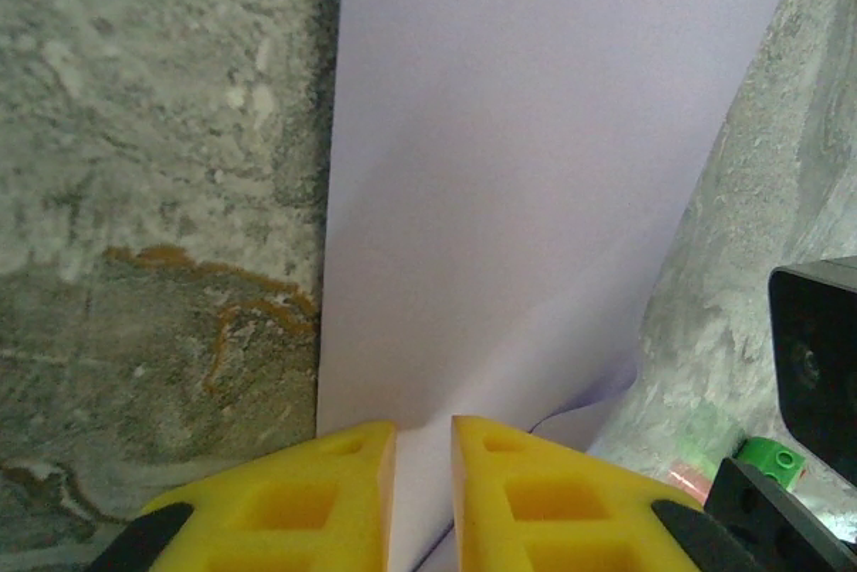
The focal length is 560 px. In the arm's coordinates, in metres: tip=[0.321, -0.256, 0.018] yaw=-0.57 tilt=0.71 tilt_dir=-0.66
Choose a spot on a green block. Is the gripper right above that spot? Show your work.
Green block: pixel (773, 457)
Where the gripper would land: (405, 435)
Error right in the picture ≈ 0.264 m
Error up in the picture ≈ -0.197 m
Picture right, in the arm's axes = (cos(yaw), sin(yaw)) = (cos(-0.57), sin(-0.57)) = (0.842, -0.540)
Picture up, in the arm's axes = (-sin(yaw), cos(yaw)) = (0.540, 0.842)
Move = error right × picture right + error up × picture up = 0.264 × (0.842, -0.540) + (-0.197) × (0.540, 0.842) = (0.116, -0.308) m
Target = tip + move = (0.321, -0.256) + (0.116, -0.308) = (0.437, -0.564) m
Length of the move = √(0.116² + (-0.308)²) = 0.329 m
Lined up (within 0.02 m)? 0.329 ≥ 0.02, so no
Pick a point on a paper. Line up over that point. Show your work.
Paper: pixel (546, 56)
Where the gripper would land: (405, 435)
Error right in the picture ≈ 0.025 m
Error up in the picture ≈ 0.060 m
Picture right, in the arm's axes = (cos(yaw), sin(yaw)) = (cos(-0.57), sin(-0.57)) = (0.842, -0.540)
Picture up, in the arm's axes = (-sin(yaw), cos(yaw)) = (0.540, 0.842)
Move = error right × picture right + error up × picture up = 0.025 × (0.842, -0.540) + 0.060 × (0.540, 0.842) = (0.053, 0.037) m
Target = tip + move = (0.321, -0.256) + (0.053, 0.037) = (0.374, -0.219) m
Length of the move = √(0.053² + 0.037²) = 0.065 m
Lined up to begin with (within 0.02 m)? 0.065 ≥ 0.02, so no
